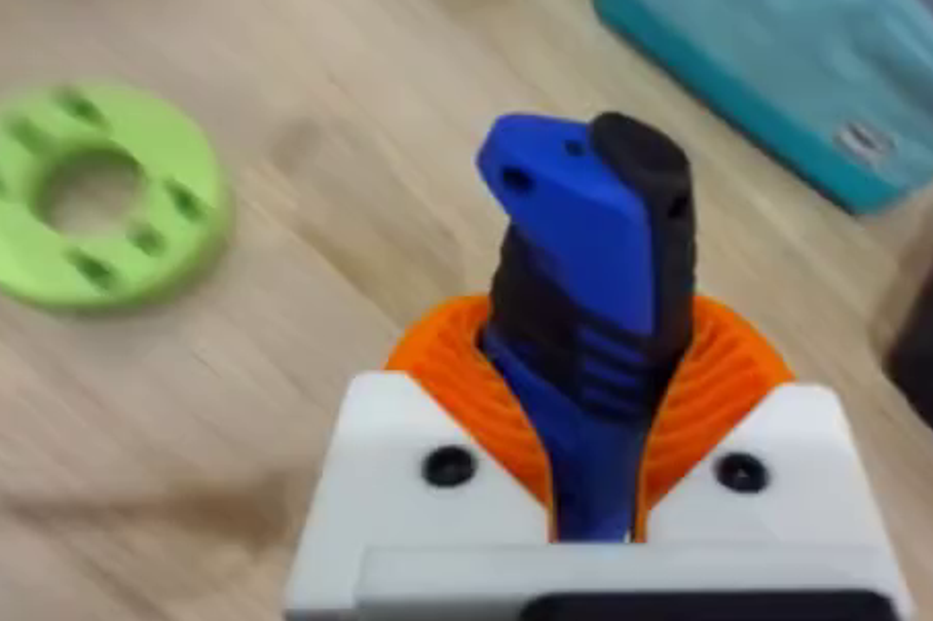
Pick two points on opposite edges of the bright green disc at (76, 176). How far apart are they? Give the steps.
Physical size ≈ 8.4 cm
Opposite edges: (61, 89), (99, 308)
Apparent size = √((99 - 61)² + (308 - 89)²) = 222 px
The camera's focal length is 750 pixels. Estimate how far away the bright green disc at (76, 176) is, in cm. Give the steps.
Depth = focal length × physical size / apparent size = 750 × 8.4 / 222 = 28.4 cm
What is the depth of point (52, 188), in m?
0.282
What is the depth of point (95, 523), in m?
0.261
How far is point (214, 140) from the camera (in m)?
0.313
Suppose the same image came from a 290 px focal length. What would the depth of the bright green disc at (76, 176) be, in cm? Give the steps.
Depth = focal length × physical size / apparent size = 290 × 8.4 / 222 = 11.0 cm
